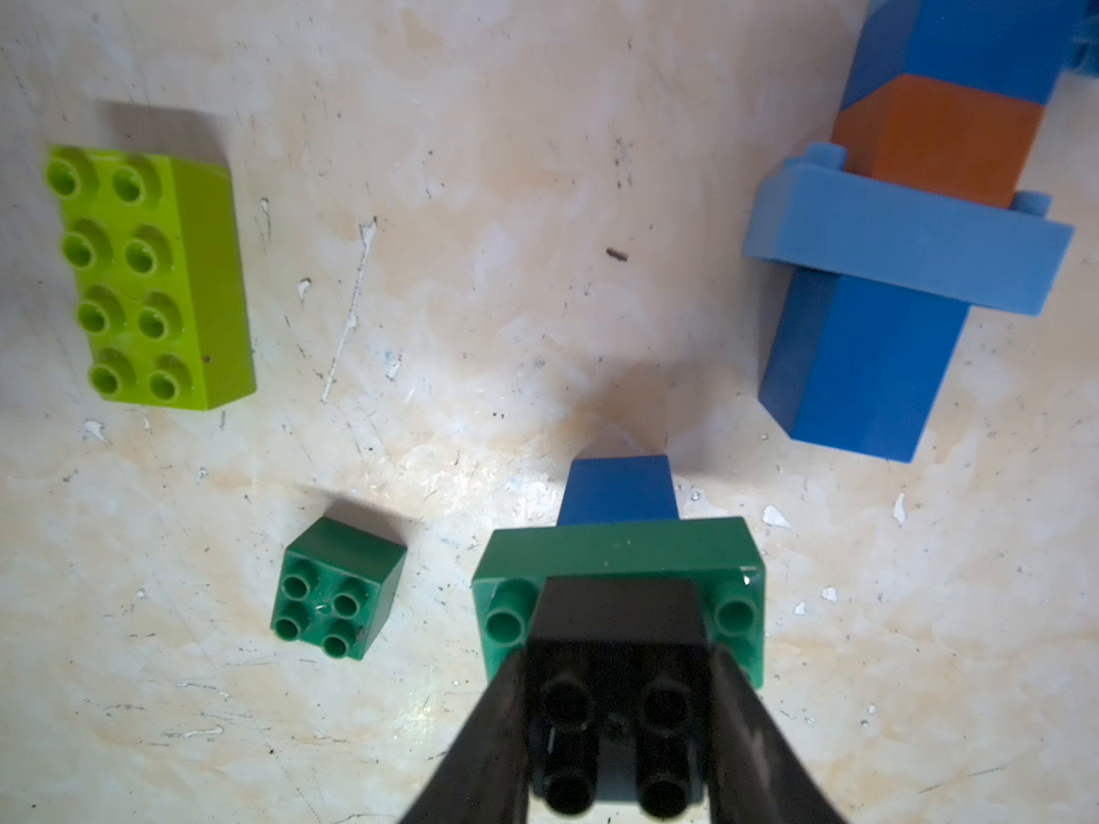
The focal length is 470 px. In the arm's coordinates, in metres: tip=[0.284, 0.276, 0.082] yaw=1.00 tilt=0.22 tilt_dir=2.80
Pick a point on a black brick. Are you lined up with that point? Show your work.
Black brick: pixel (617, 617)
Where the gripper would land: (618, 672)
Gap right in the picture: about 0.000 m
Gap up in the picture: about 0.017 m
Picture right, in the arm's axes = (cos(yaw), sin(yaw)) = (cos(1.00), sin(1.00)) = (0.540, 0.841)
Picture up, in the arm's axes = (-sin(yaw), cos(yaw)) = (-0.841, 0.540)
Move = gap right * picture right + gap up * picture up = 0.000 * (0.540, 0.841) + 0.017 * (-0.841, 0.540) = (-0.014, 0.009) m
Target = tip + move = (0.284, 0.276) + (-0.014, 0.009) = (0.270, 0.285) m
Length of the move = sqrt((-0.014)^2 + 0.009^2) = 0.017 m
Lined up (within 0.02 m)? 0.017 < 0.02, so yes
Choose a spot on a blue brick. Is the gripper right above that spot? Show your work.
Blue brick: pixel (619, 489)
Where the gripper would land: (618, 672)
Gap right in the picture: about -0.002 m
Gap up in the picture: about 0.016 m
Picture right, in the arm's axes = (cos(yaw), sin(yaw)) = (cos(1.00), sin(1.00)) = (0.540, 0.841)
Picture up, in the arm's axes = (-sin(yaw), cos(yaw)) = (-0.841, 0.540)
Move = gap right * picture right + gap up * picture up = -0.002 * (0.540, 0.841) + 0.016 * (-0.841, 0.540) = (-0.015, 0.007) m
Target = tip + move = (0.284, 0.276) + (-0.015, 0.007) = (0.269, 0.283) m
Length of the move = sqrt((-0.015)^2 + 0.007^2) = 0.017 m
Lined up (within 0.02 m)? 0.017 < 0.02, so yes
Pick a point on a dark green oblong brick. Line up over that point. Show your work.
Dark green oblong brick: pixel (617, 556)
Where the gripper would land: (618, 672)
Gap right in the picture: about -0.001 m
Gap up in the picture: about 0.017 m
Picture right, in the arm's axes = (cos(yaw), sin(yaw)) = (cos(1.00), sin(1.00)) = (0.540, 0.841)
Picture up, in the arm's axes = (-sin(yaw), cos(yaw)) = (-0.841, 0.540)
Move = gap right * picture right + gap up * picture up = -0.001 * (0.540, 0.841) + 0.017 * (-0.841, 0.540) = (-0.015, 0.008) m
Target = tip + move = (0.284, 0.276) + (-0.015, 0.008) = (0.269, 0.284) m
Length of the move = sqrt((-0.015)^2 + 0.008^2) = 0.017 m
Lined up before moving (within 0.02 m)? 0.017 < 0.02, so yes
